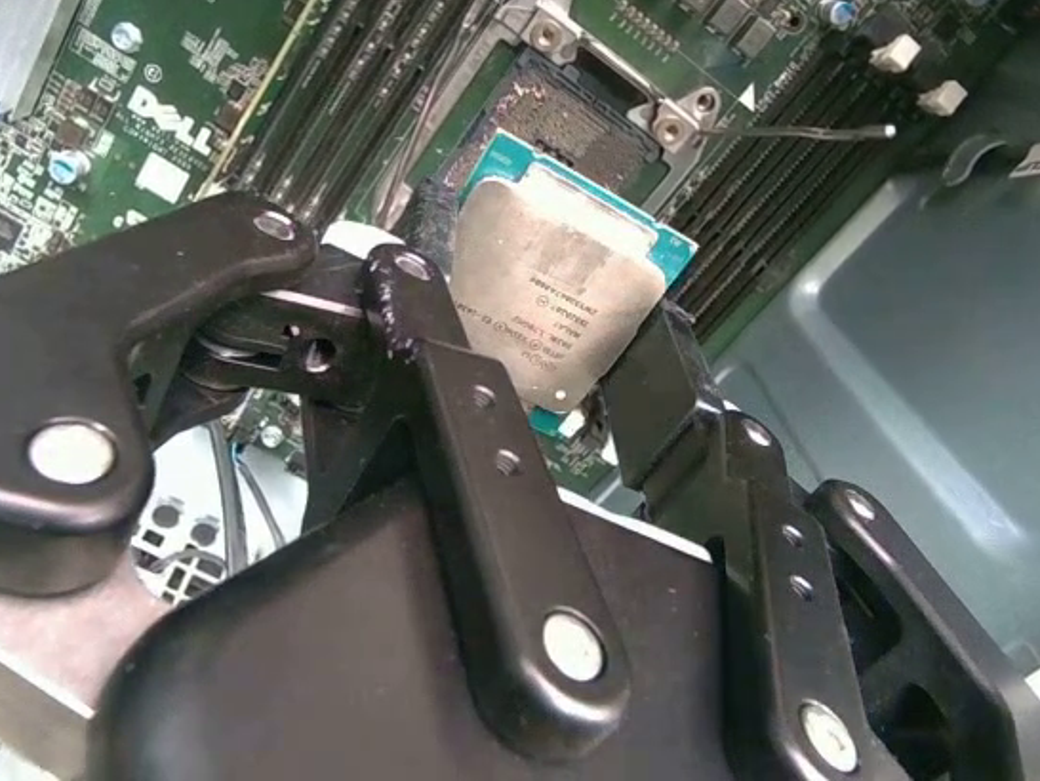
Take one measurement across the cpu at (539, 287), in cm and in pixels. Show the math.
Real size ~ 4.0 cm
Endpoints: (456, 236), (630, 344)
Apparent size = sqrt((630 - 456)**2 + (344 - 236)**2) = 205 px
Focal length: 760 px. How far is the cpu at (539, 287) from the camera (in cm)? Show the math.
Depth = focal length * real size / apparent size = 760 * 4.0 / 205 = 14.8 cm
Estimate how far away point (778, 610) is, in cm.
7.9
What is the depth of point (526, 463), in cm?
7.9
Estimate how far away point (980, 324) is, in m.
0.186
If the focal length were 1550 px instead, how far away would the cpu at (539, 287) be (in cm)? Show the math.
Depth = focal length * real size / apparent size = 1550 * 4.0 / 205 = 30.2 cm
